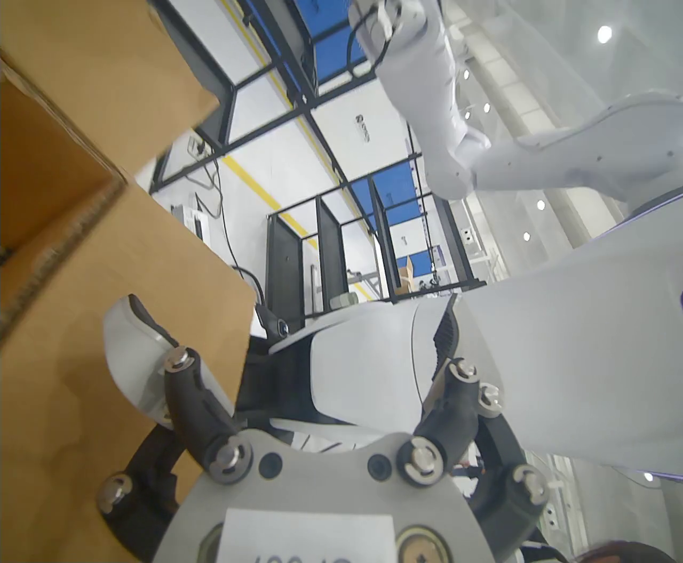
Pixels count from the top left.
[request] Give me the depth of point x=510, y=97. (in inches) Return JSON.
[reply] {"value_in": 146.3}
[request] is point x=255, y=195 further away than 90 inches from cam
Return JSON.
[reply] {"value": false}
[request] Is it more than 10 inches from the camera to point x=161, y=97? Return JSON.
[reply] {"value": false}
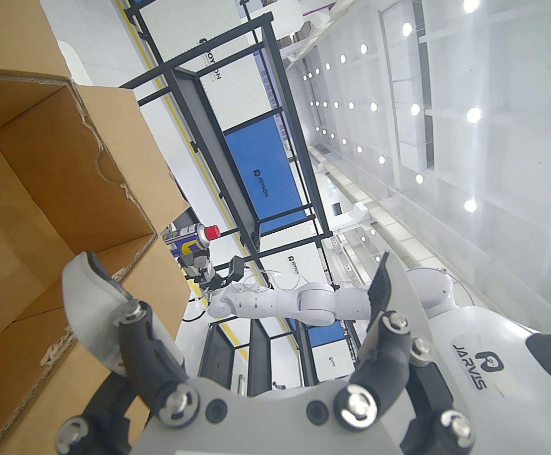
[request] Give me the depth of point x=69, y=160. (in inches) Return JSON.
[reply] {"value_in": 12.5}
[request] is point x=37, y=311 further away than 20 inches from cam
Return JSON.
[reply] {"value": false}
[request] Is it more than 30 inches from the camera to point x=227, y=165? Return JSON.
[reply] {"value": true}
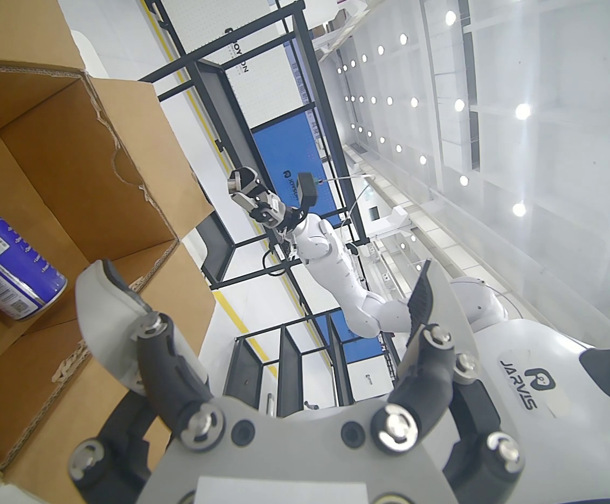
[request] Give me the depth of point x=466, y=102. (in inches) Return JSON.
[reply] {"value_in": 173.3}
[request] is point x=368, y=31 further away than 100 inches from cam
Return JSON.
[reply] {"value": true}
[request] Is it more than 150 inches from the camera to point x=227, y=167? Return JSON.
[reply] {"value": false}
